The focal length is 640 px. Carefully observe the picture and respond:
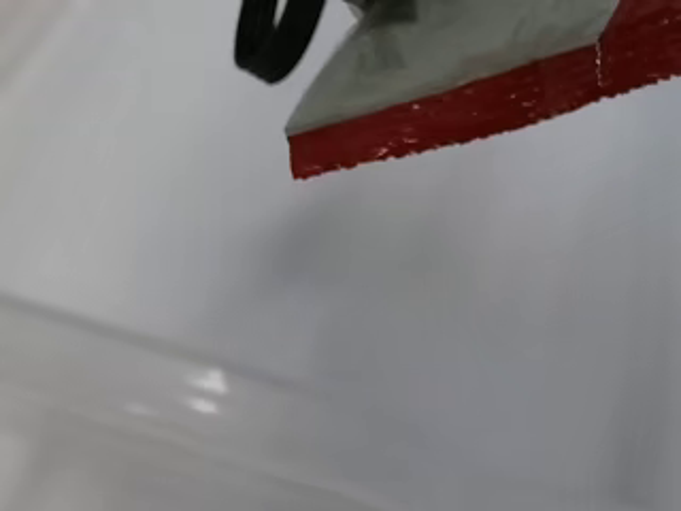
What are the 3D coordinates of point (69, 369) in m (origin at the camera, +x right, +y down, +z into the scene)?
(-0.076, 0.032, 0.180)

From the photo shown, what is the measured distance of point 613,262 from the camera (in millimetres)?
204

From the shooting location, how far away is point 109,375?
18.0cm

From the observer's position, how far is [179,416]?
0.177m

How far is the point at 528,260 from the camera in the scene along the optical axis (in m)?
0.203

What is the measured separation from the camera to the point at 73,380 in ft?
0.588

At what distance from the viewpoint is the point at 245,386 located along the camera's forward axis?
0.181 m

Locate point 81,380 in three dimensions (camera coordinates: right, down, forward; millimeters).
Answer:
(-72, 34, 179)

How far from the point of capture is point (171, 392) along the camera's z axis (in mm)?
179

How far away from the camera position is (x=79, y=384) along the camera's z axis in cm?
17.9

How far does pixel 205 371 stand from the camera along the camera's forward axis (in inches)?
7.18

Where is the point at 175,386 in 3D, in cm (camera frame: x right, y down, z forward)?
(-4.7, 3.6, 18.0)
